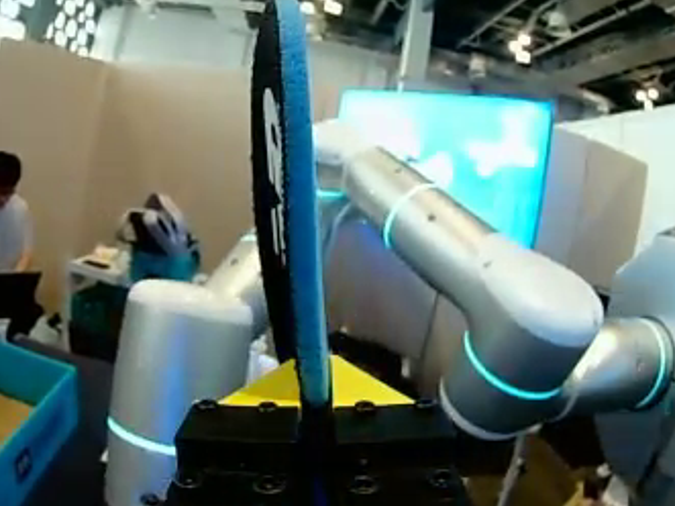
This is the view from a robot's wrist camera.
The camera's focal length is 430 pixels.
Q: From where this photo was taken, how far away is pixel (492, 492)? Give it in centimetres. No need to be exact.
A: Roughly 186 centimetres from the viewpoint.
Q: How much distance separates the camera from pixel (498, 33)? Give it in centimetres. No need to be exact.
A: I'd say 600 centimetres.
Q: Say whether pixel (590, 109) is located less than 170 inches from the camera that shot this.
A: no
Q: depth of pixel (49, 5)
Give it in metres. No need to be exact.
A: 4.77 metres or so.
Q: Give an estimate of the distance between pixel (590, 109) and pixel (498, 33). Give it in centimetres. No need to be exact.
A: My estimate is 225 centimetres.
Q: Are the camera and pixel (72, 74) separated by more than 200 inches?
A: no
